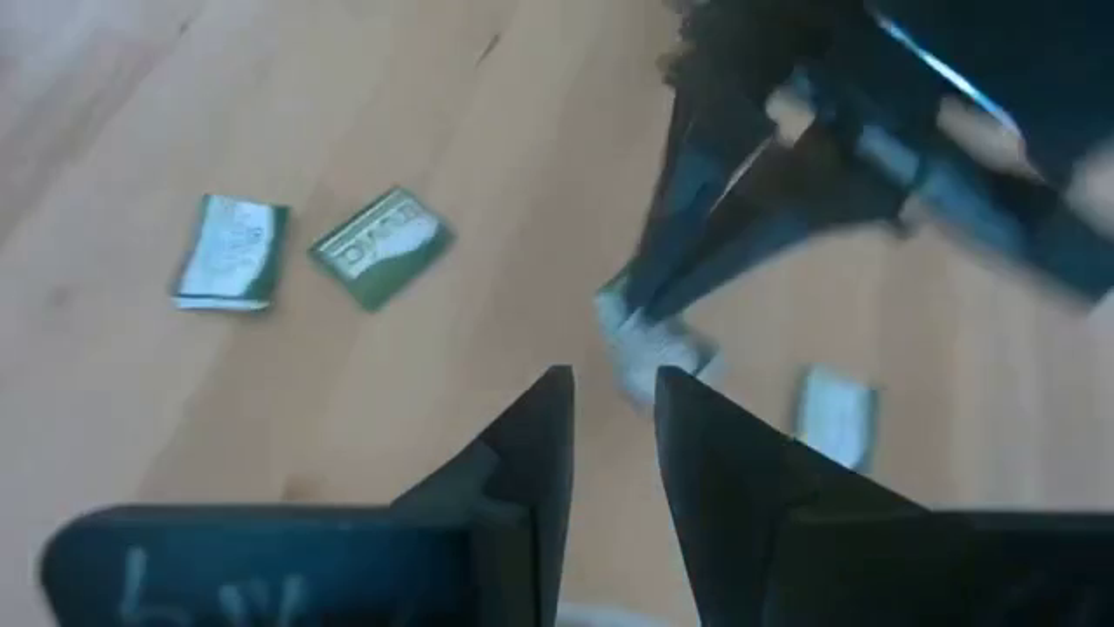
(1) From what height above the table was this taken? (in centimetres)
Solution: It's 23.7 centimeters up.
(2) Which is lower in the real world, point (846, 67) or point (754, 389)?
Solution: It's point (754, 389).
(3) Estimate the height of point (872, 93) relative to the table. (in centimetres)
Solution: Its height is 14.6 centimeters.
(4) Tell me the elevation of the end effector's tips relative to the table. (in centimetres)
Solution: The tips are 13.2 centimeters up.
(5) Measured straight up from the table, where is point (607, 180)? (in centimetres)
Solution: It's 0.0 centimeters up.
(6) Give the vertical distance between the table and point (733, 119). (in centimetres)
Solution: It's 13.1 centimeters up.
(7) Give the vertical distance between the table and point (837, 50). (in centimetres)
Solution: It's 15.0 centimeters up.
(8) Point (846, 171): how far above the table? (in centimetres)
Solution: Its height is 13.2 centimeters.
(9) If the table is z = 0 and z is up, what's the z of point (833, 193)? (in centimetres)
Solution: It's 12.6 centimeters up.
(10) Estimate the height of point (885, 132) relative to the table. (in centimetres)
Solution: It's 14.1 centimeters up.
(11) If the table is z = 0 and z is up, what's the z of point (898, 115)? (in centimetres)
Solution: It's 14.5 centimeters up.
